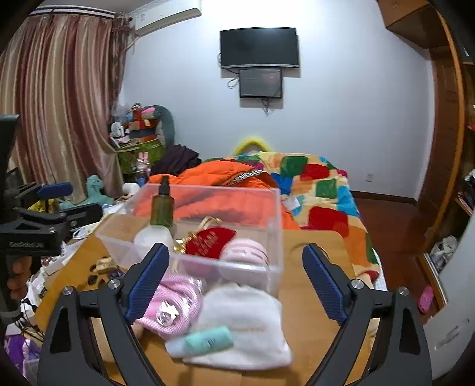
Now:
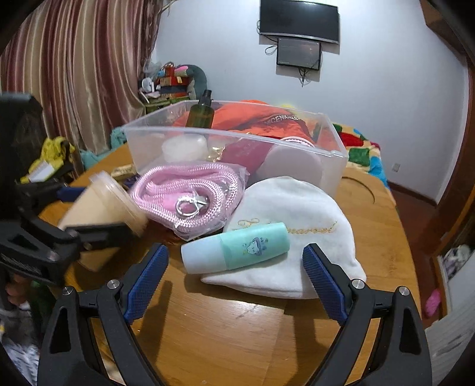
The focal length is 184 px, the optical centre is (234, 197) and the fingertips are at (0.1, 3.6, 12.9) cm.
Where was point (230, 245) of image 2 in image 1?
[192, 344]
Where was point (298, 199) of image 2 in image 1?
[239, 306]
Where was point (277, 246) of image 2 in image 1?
[222, 343]
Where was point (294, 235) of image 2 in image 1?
[237, 332]
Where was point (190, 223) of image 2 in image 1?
[168, 331]
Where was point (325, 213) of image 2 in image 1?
[260, 317]
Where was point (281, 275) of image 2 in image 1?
[232, 357]
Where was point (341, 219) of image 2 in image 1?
[272, 319]
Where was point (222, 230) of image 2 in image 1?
[188, 331]
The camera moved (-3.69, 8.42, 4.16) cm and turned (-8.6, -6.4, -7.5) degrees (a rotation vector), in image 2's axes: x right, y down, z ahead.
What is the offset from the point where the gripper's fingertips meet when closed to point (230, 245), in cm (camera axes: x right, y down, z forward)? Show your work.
Match in image 1: (192, 344)
Lens distortion: too large to triangulate
Estimated depth: about 11.5 cm
Right of the camera = (x - centre x) * depth / focal length = (230 - 234) * 11.5 / 184 = -0.2 cm
Down from the camera = (y - centre y) * depth / focal length = (245 - 197) * 11.5 / 184 = 3.0 cm
From the fingertips = (right, down, depth) - fingertips = (-0.2, 3.0, 11.5) - (0.1, 3.6, 12.9) = (-0.3, -0.6, -1.4) cm
Would the fingertips close on that exact spot? yes
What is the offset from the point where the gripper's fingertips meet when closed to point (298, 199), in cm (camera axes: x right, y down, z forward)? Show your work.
Match in image 1: (239, 306)
Lens distortion: too large to triangulate
Estimated depth: about 13.4 cm
Right of the camera: about 4.9 cm
Down from the camera: about 0.1 cm
From the fingertips = (right, down, depth) - fingertips = (4.9, 0.1, 13.4) - (0.1, 3.6, 12.9) = (4.8, -3.5, 0.5) cm
Would the fingertips close on that exact spot? no
